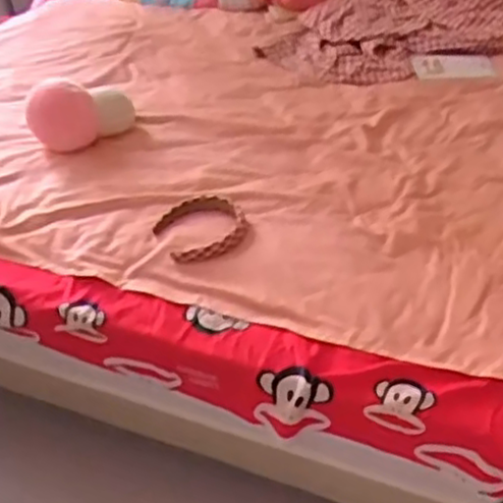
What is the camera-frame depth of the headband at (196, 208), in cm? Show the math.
Edge pixels: (152, 229), (248, 229)
Actual span across the line of sight: about 17.2 cm
Span in pixels = 248 - 152 = 96 px
Focal length: about 730 px
Depth = focal length * actual span / span in pixels = 730 * 17.2 / 96 = 130.8 cm
